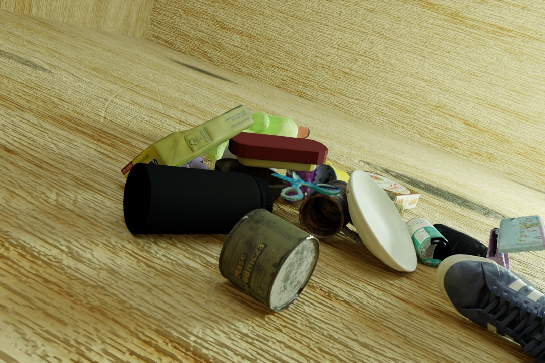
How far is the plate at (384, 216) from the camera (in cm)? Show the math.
Edges: (353, 171), (407, 272)
Actual size ≈ 18.4 cm
Apparent size = √((407 - 353)² + (272 - 171)²) = 115 px
Focal length ≈ 460 px
Distance from the camera = focal length × actual size / apparent size = 460 × 18.4 / 115 = 73.6 cm
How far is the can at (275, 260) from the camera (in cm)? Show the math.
Edges: (230, 230), (308, 282)
Actual size ≈ 10.3 cm
Apparent size = √((308 - 230)² + (282 - 230)²) = 94 px
Distance from the camera = focal length × actual size / apparent size = 460 × 10.3 / 94 = 50.4 cm
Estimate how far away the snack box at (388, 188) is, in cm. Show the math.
Edges: (354, 171), (417, 203)
Actual size ≈ 16.9 cm
Apparent size = √((417 - 354)² + (203 - 171)²) = 71 px
Distance from the camera = focal length × actual size / apparent size = 460 × 16.9 / 71 = 109.5 cm
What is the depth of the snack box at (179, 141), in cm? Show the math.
Edges: (126, 177), (248, 110)
Actual size ≈ 20.9 cm
Apparent size = √((248 - 126)² + (177 - 110)²) = 139 px
Distance from the camera = focal length × actual size / apparent size = 460 × 20.9 / 139 = 69.2 cm
